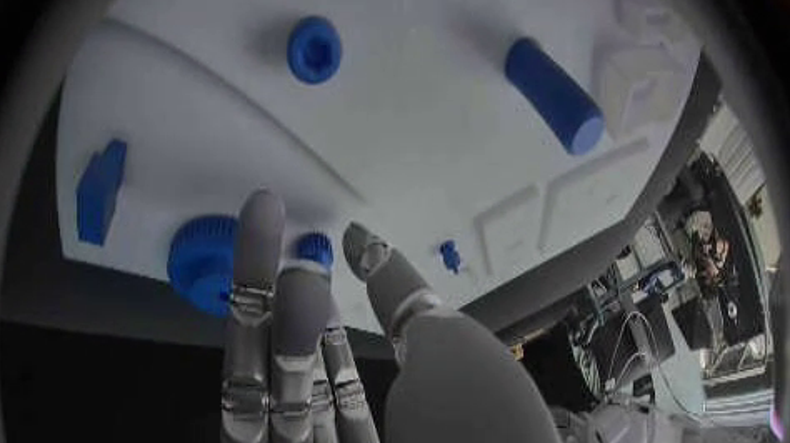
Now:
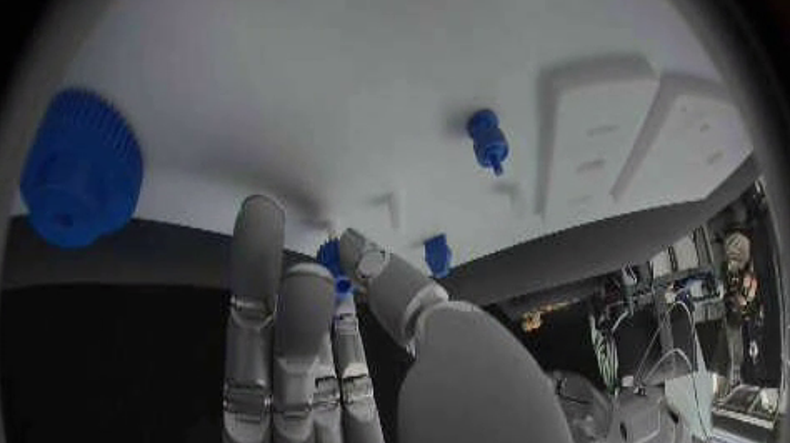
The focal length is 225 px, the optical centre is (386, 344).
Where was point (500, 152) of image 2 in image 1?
[457, 262]
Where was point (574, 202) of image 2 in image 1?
[511, 264]
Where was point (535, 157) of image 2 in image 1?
[479, 250]
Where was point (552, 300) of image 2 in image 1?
[531, 329]
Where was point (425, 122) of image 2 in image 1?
[419, 252]
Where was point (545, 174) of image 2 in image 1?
[487, 257]
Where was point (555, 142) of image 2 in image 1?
[488, 244]
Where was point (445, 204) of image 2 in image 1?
[429, 285]
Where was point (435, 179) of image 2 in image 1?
[423, 274]
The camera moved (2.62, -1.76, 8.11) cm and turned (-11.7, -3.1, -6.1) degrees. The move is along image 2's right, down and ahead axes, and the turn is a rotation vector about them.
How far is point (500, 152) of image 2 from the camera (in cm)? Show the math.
In image 1: (457, 262)
Lens distortion: too large to triangulate
Estimated depth ≈ 6.8 cm
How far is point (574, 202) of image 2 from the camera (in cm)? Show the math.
In image 1: (511, 264)
Lens distortion: too large to triangulate
Estimated depth ≈ 11.4 cm
